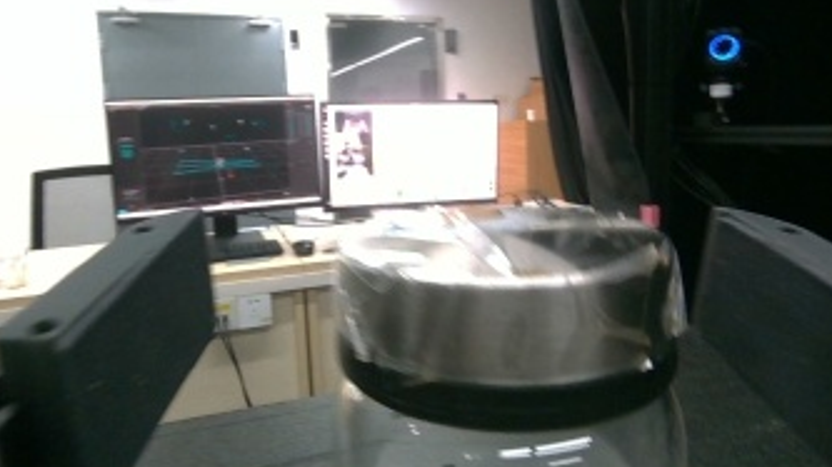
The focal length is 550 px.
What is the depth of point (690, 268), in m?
1.36
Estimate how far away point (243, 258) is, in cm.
144.5
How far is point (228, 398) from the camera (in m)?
1.32
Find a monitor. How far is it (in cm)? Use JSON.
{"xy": [408, 151], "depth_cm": 175.9}
